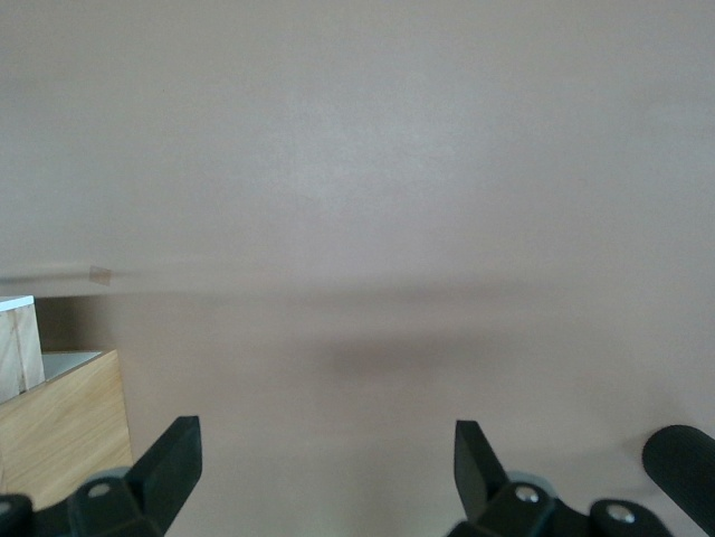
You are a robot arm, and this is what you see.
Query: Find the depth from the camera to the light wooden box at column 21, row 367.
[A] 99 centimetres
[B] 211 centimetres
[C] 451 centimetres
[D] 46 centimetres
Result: [D] 46 centimetres
